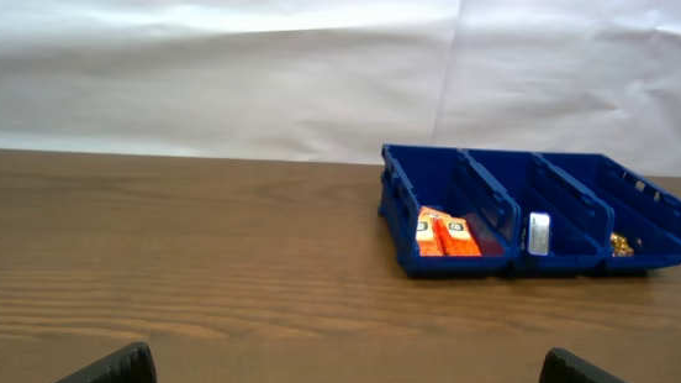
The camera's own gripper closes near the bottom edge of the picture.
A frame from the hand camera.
Relative to the gripper, the blue box at (x=489, y=185) is on the right.
In the pointing direction, the distance still to close between the jaws and the blue box at (x=489, y=185) is 0.316 meters.
